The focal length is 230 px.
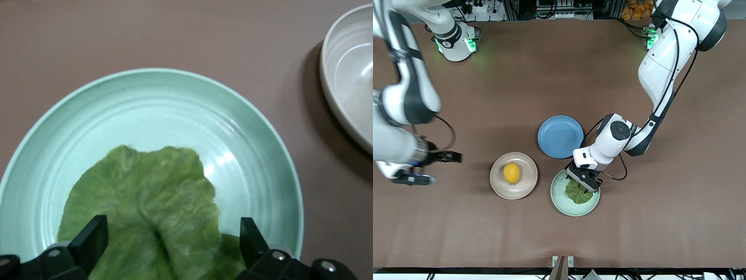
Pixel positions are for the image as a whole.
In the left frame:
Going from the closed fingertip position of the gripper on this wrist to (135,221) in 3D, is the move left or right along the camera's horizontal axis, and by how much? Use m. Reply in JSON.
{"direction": "left", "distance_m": 0.025}

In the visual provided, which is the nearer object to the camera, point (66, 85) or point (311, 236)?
point (311, 236)

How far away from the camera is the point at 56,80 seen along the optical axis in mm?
210

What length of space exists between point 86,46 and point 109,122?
0.097 meters

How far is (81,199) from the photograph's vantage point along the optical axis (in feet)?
0.519

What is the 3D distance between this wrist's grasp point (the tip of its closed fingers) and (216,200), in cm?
3.7

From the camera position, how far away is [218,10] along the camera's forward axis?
10.23 inches

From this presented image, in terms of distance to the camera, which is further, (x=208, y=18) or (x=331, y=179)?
(x=208, y=18)

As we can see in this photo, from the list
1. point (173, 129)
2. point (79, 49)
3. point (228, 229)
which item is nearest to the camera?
point (228, 229)

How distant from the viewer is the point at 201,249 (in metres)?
0.146

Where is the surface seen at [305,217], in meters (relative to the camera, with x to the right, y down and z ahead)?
(0.095, 0.061, 0.181)

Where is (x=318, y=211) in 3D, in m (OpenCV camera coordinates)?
(0.107, 0.057, 0.184)

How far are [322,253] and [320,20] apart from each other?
258 mm

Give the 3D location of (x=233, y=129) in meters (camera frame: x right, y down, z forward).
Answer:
(0.038, -0.011, 0.189)

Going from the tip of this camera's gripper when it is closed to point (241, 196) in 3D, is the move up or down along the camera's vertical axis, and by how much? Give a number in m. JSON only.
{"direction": "up", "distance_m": 0.021}

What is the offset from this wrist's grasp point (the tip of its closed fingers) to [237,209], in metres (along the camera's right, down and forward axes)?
(0.047, -0.012, 0.006)

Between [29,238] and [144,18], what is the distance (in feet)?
0.758

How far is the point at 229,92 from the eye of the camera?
7.30 inches

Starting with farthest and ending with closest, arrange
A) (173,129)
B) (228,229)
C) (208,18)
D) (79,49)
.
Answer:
1. (208,18)
2. (79,49)
3. (173,129)
4. (228,229)

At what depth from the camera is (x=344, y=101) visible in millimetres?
222

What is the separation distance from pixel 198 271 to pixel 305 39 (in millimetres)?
260

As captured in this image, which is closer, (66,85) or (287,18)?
(66,85)

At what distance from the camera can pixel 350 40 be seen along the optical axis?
24.3cm

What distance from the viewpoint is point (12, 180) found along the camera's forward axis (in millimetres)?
152

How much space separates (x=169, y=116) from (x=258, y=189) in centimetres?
9.4

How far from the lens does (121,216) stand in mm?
152

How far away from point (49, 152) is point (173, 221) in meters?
0.106
